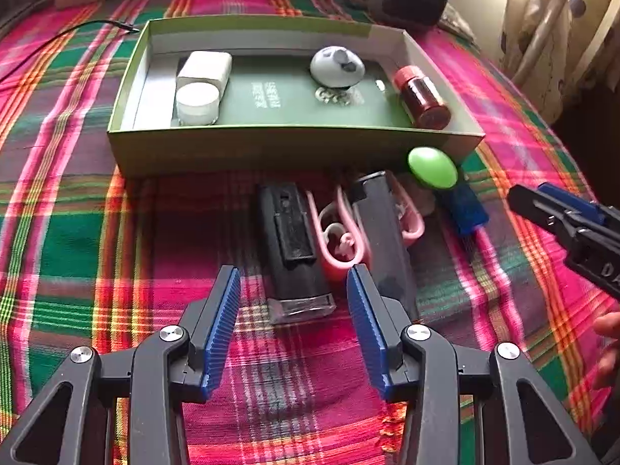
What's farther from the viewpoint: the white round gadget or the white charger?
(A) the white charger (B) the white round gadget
B
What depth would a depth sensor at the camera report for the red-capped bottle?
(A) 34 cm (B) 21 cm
B
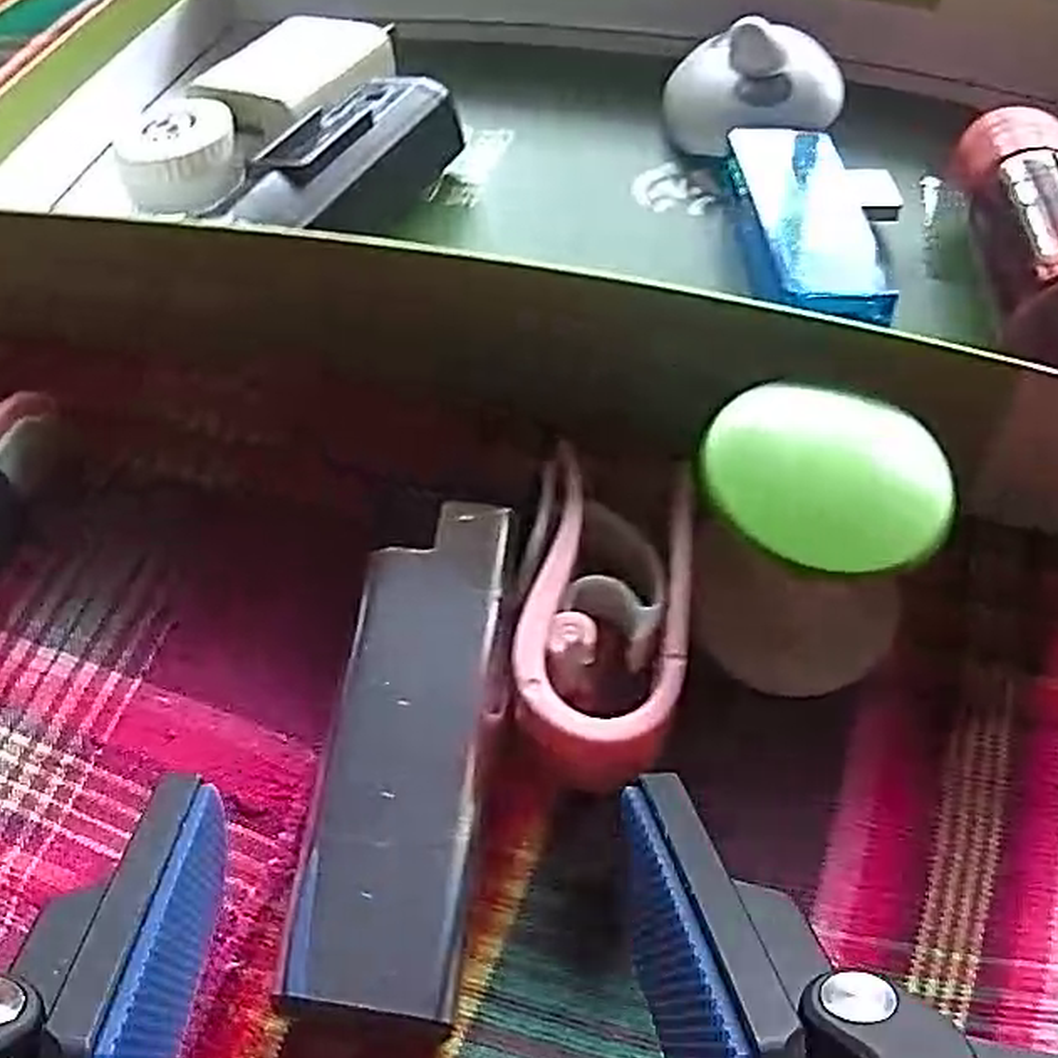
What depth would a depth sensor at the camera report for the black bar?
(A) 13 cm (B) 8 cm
A
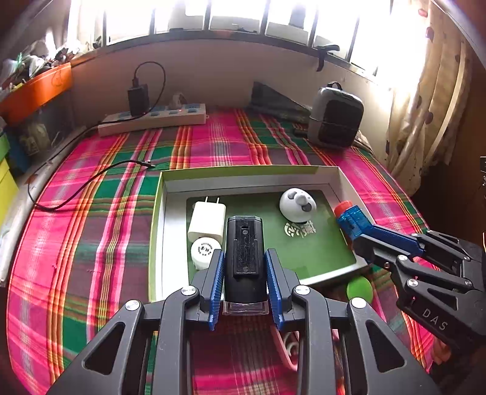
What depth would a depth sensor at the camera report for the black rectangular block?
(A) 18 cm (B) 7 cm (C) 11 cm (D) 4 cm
C
